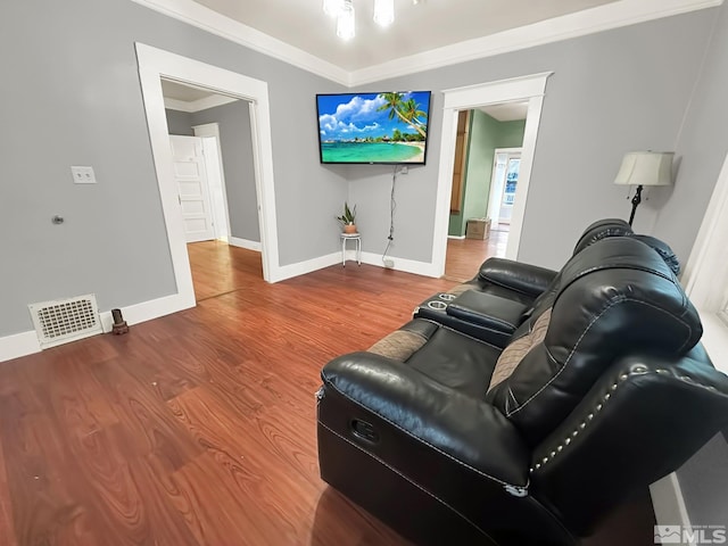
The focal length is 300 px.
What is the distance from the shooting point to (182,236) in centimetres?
273

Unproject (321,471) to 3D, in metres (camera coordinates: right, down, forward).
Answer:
(-0.17, 0.78, 1.18)

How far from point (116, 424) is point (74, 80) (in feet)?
7.44

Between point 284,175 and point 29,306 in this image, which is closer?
point 29,306

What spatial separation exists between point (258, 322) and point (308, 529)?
1.77 metres

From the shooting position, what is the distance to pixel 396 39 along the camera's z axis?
118 inches

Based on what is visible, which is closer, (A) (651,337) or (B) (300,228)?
(A) (651,337)

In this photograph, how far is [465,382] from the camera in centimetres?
121

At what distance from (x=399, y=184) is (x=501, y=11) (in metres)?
1.87

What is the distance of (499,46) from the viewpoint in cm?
288

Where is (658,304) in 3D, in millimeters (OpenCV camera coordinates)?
(552, 59, 560)

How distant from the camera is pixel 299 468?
1323mm

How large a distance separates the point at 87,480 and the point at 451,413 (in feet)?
5.11

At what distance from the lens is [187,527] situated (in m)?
1.10

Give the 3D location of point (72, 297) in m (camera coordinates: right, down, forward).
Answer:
(-2.18, 0.18, 2.23)

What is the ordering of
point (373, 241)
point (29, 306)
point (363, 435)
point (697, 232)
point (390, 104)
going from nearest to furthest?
1. point (363, 435)
2. point (697, 232)
3. point (29, 306)
4. point (390, 104)
5. point (373, 241)

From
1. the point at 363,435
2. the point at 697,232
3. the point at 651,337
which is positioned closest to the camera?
the point at 651,337

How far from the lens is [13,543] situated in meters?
1.04

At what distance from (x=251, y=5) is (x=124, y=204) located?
193 centimetres

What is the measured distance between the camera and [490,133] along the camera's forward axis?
6594 mm

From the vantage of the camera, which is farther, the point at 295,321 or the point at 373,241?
the point at 373,241

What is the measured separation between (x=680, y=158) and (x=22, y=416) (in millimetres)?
4463

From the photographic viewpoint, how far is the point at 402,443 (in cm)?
84
